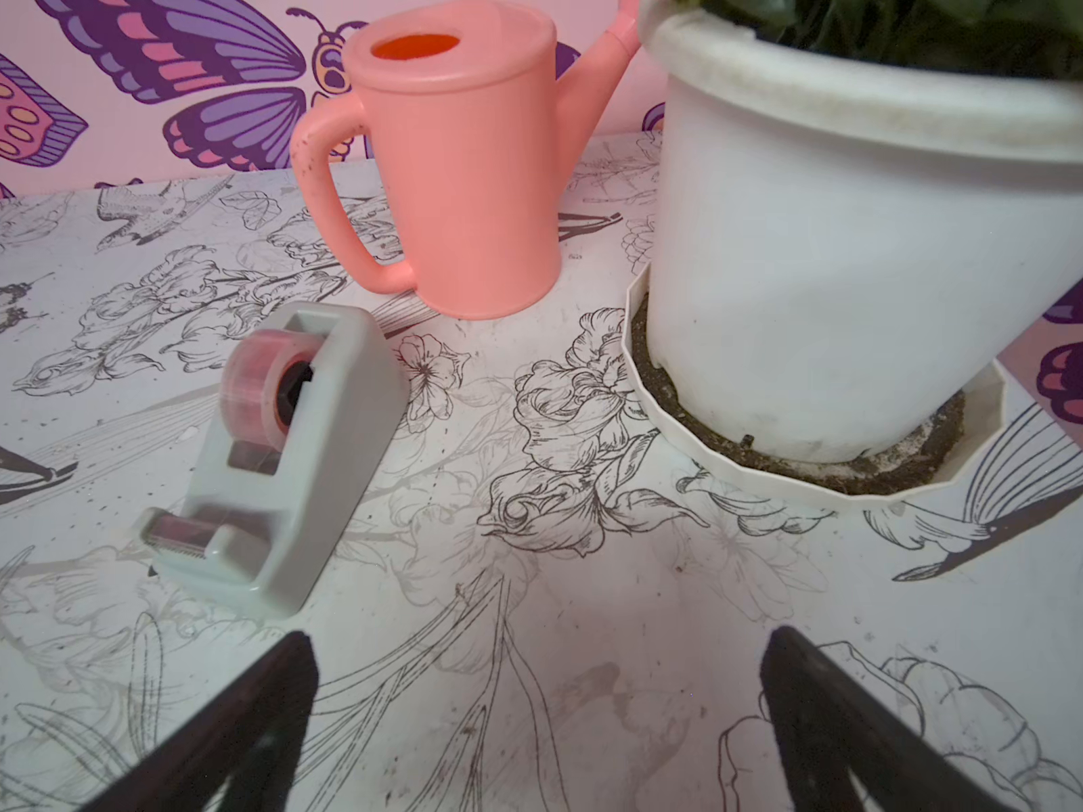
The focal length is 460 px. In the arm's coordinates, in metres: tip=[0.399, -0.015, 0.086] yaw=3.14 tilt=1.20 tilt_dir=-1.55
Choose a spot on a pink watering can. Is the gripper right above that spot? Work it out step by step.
Pink watering can: pixel (462, 162)
Going straight down, the gripper lands at: (553, 724)
Gap right in the image ≈ -0.034 m
Gap up in the image ≈ 0.184 m
Image right, in the arm's axes = (cos(yaw), sin(yaw)) = (cos(3.14), sin(3.14)) = (-1.000, 0.002)
Image up, in the arm's axes = (-sin(yaw), cos(yaw)) = (-0.002, -1.000)
Move = gap right * image right + gap up * image up = -0.034 * (-1.000, 0.002) + 0.184 * (-0.002, -1.000) = (0.034, -0.184) m
Goal = tip + move = (0.399, -0.015) + (0.034, -0.184) = (0.433, -0.199) m
Distance to move = sqrt(0.034^2 + (-0.184)^2) = 0.187 m
Lined up (within 0.02 m)? 0.187 >= 0.02, so no
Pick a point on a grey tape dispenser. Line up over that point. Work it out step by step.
Grey tape dispenser: pixel (292, 456)
Going straight down, the gripper lands at: (553, 724)
Gap right in the image ≈ -0.096 m
Gap up in the image ≈ 0.074 m
Image right, in the arm's axes = (cos(yaw), sin(yaw)) = (cos(3.14), sin(3.14)) = (-1.000, 0.002)
Image up, in the arm's axes = (-sin(yaw), cos(yaw)) = (-0.002, -1.000)
Move = gap right * image right + gap up * image up = -0.096 * (-1.000, 0.002) + 0.074 * (-0.002, -1.000) = (0.096, -0.074) m
Goal = tip + move = (0.399, -0.015) + (0.096, -0.074) = (0.495, -0.089) m
Distance to move = sqrt(0.096^2 + (-0.074)^2) = 0.121 m
Already lined up (within 0.02 m)? 0.121 >= 0.02, so no
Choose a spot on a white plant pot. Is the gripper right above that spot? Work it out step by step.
White plant pot: pixel (848, 281)
Going straight down, the gripper lands at: (553, 724)
Gap right in the image ≈ 0.087 m
Gap up in the image ≈ 0.082 m
Image right, in the arm's axes = (cos(yaw), sin(yaw)) = (cos(3.14), sin(3.14)) = (-1.000, 0.002)
Image up, in the arm's axes = (-sin(yaw), cos(yaw)) = (-0.002, -1.000)
Move = gap right * image right + gap up * image up = 0.087 * (-1.000, 0.002) + 0.082 * (-0.002, -1.000) = (-0.087, -0.082) m
Goal = tip + move = (0.399, -0.015) + (-0.087, -0.082) = (0.312, -0.097) m
Distance to move = sqrt((-0.087)^2 + (-0.082)^2) = 0.120 m
Lined up (within 0.02 m)? 0.120 >= 0.02, so no
